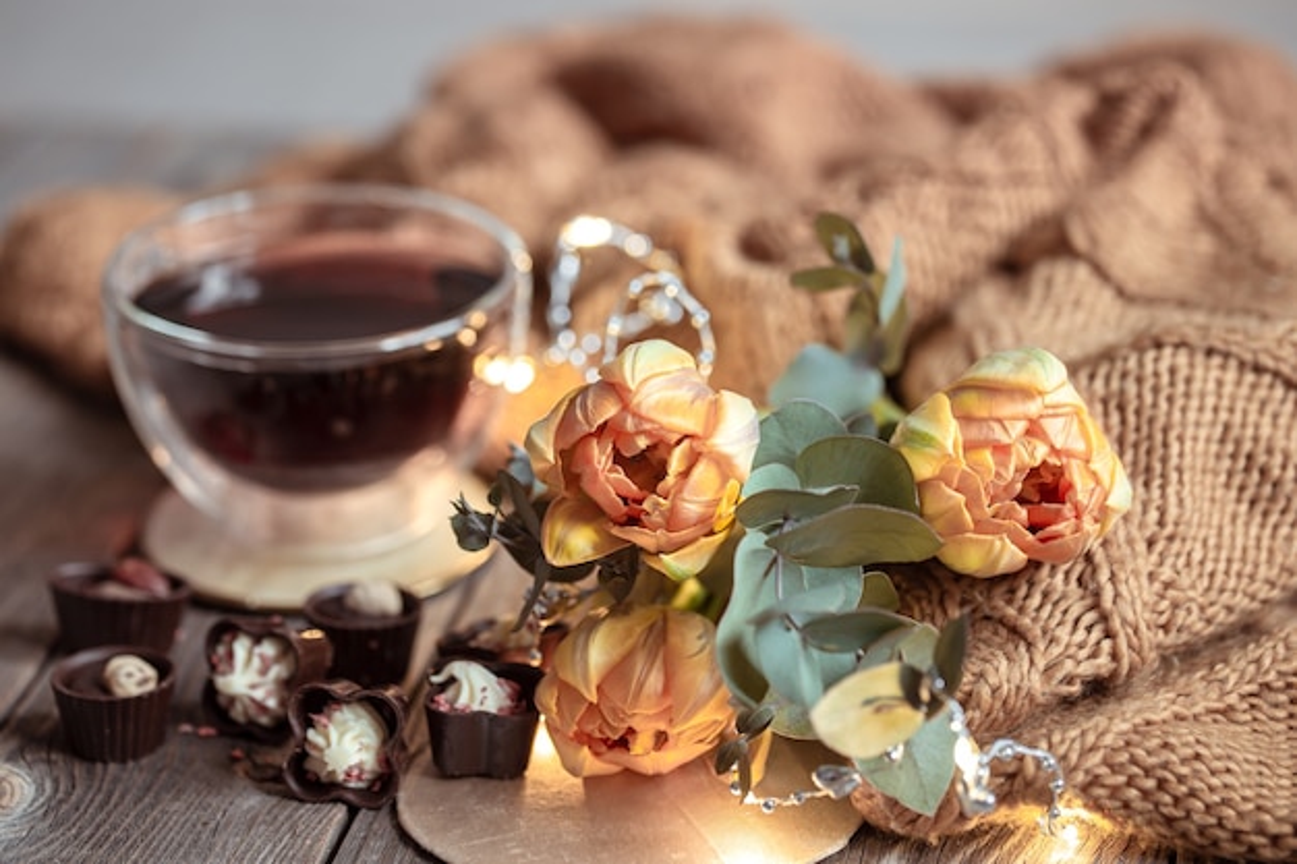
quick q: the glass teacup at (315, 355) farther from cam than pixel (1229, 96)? No
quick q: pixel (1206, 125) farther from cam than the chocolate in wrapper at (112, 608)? Yes
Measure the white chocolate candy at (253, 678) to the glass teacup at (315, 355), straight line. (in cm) About 8.4 cm, straight-line.
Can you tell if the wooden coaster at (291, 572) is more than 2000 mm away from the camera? No
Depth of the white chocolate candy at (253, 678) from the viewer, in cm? That's 56.1 cm.
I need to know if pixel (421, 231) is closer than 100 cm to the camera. Yes
